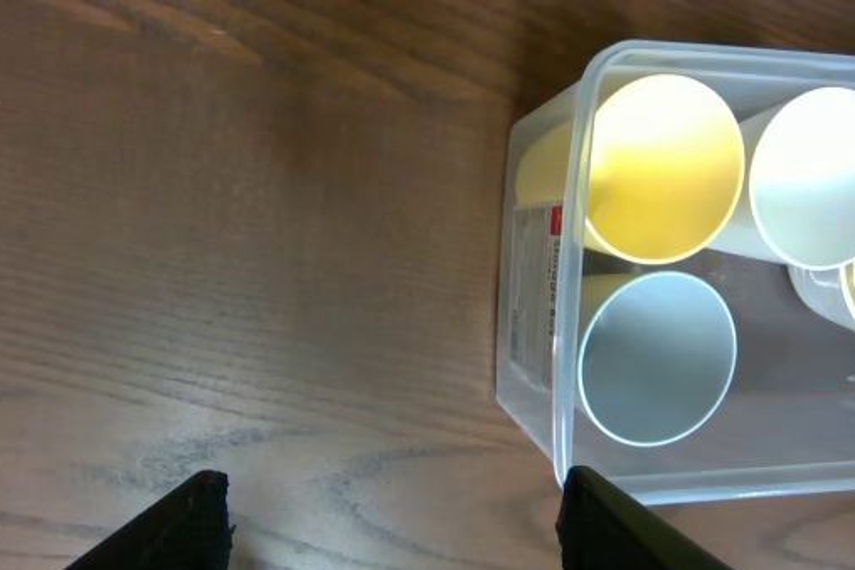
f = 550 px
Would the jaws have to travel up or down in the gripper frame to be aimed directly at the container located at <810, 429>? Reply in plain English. In the gripper frame, the vertical direction toward the container located at <810, 429> is down.
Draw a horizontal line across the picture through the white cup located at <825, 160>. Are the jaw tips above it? No.
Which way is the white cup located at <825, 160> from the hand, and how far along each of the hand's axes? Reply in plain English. It needs 0.198 m right, 0.023 m up and 0.176 m forward.
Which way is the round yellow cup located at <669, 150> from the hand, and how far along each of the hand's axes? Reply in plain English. It needs 0.134 m right, 0.025 m up and 0.190 m forward.
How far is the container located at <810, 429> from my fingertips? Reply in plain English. It measures 0.401 m.
